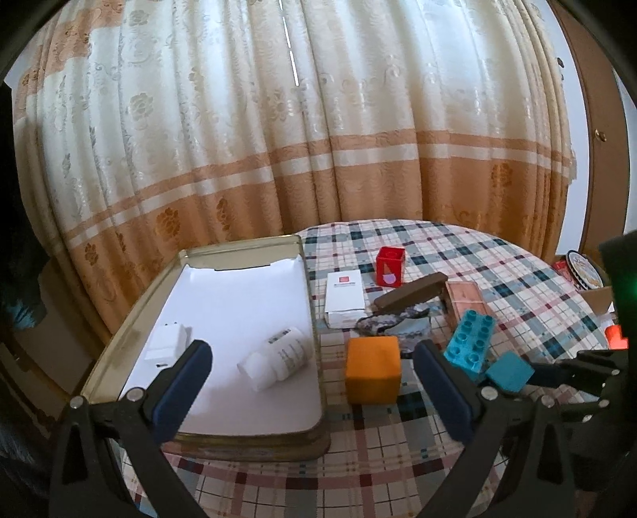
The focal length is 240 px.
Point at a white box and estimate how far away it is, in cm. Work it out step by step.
Pixel: (343, 292)
Edges: (325, 301), (364, 298)
Span in the image = √((364 − 325)² + (301 − 298)²) = 39 px
Real span ≈ 4.0 cm
Depth = focal length × real span ÷ span in the image = 240 × 4.0 ÷ 39 = 24.6 cm
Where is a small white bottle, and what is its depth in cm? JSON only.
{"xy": [286, 351], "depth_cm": 17.6}
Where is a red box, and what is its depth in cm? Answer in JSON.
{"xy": [390, 259], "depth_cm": 27.3}
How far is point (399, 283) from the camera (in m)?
0.283
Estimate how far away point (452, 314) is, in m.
0.214
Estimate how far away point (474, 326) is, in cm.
16.2
